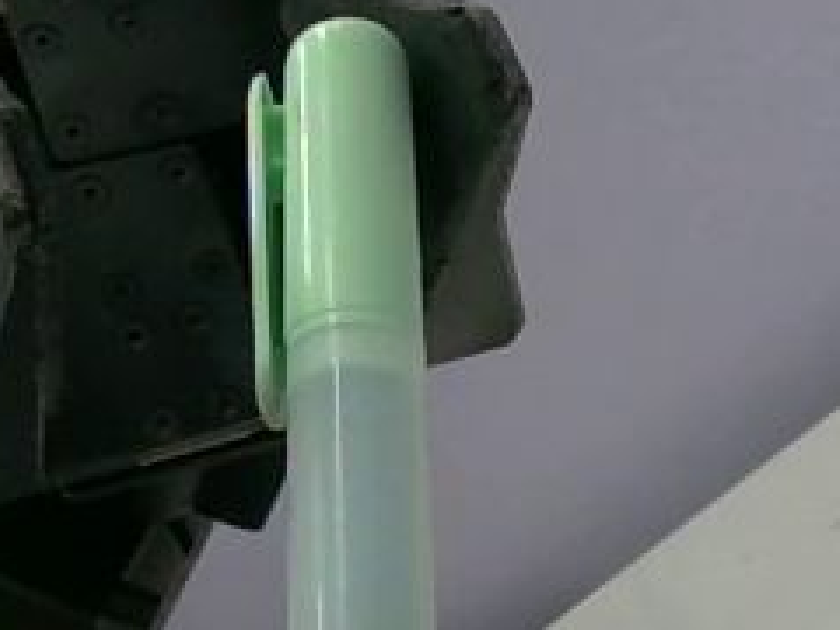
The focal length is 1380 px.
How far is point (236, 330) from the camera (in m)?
0.214
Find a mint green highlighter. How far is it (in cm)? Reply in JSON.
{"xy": [334, 152], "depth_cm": 14.5}
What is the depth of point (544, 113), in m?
0.669
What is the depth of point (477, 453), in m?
0.756
